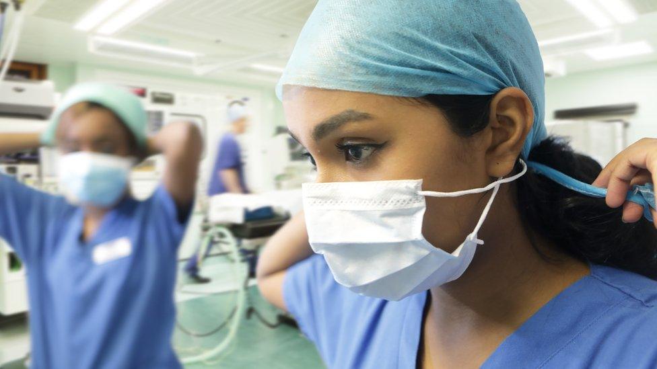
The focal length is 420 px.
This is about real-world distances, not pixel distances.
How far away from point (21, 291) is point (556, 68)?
548 centimetres

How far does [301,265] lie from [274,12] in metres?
2.92

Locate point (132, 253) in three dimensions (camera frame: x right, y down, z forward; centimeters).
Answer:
(-52, 18, 110)

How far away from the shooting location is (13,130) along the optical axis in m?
1.40

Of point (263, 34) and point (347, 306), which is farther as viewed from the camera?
point (263, 34)

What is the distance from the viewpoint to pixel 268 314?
11.0ft

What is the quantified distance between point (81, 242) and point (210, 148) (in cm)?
462

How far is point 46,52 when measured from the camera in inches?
186

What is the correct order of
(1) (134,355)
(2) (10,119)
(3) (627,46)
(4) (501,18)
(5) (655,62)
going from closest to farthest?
(4) (501,18)
(1) (134,355)
(2) (10,119)
(3) (627,46)
(5) (655,62)

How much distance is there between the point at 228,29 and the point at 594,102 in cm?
582

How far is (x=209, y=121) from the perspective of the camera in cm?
580

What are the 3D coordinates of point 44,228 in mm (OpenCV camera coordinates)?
(-761, 119, 1115)

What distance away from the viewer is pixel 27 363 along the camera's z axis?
2.42 meters

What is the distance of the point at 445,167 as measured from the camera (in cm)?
57

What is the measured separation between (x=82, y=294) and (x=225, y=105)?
513 cm

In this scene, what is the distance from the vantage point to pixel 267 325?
3066 mm

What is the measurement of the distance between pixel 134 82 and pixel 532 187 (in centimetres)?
594

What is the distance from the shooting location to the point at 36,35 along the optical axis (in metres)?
4.06

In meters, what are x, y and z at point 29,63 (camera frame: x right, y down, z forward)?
(-3.70, -1.50, 5.16)

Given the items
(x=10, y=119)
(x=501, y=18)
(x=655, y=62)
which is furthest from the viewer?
(x=655, y=62)

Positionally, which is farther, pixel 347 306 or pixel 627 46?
pixel 627 46

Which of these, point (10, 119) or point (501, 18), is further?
point (10, 119)

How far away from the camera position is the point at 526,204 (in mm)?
673
